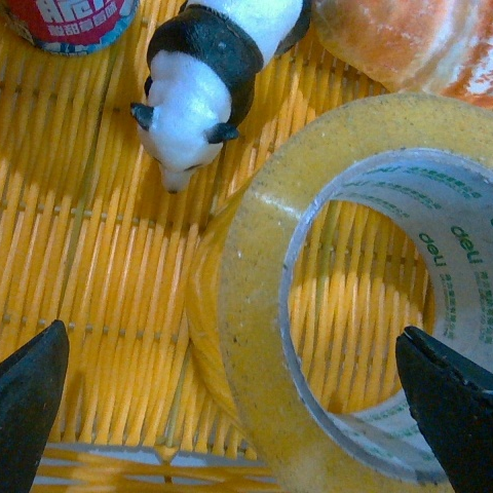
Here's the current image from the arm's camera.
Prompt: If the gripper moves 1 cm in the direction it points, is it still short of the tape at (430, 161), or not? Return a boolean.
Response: true

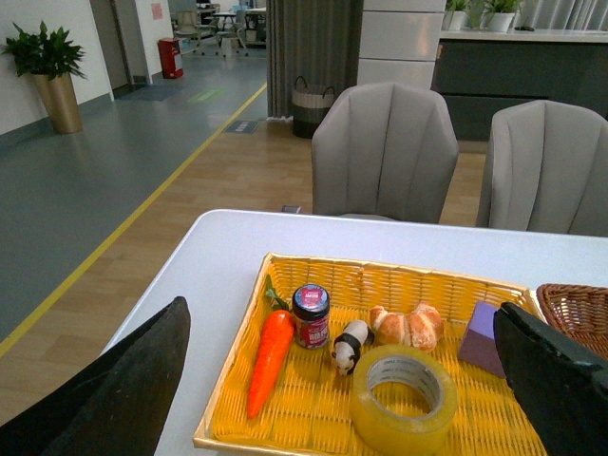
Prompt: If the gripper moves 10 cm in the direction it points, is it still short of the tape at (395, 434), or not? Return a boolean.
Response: true

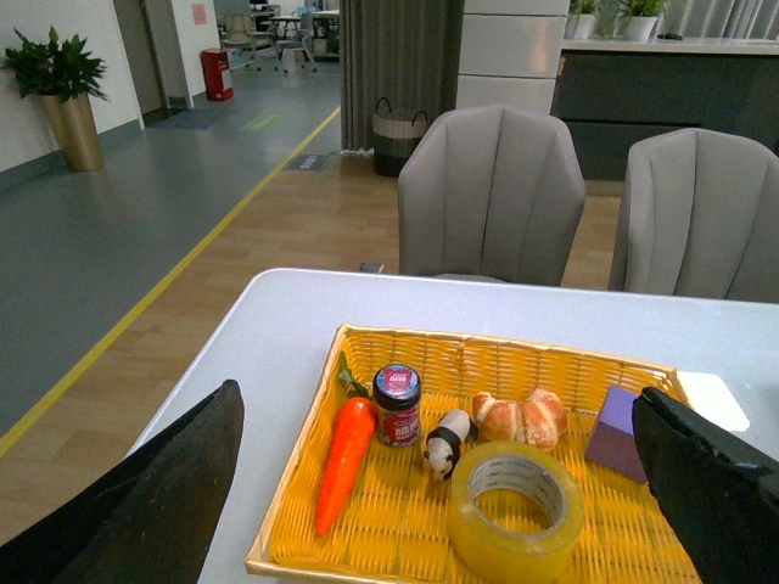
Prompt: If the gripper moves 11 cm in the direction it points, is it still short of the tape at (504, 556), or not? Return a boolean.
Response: true

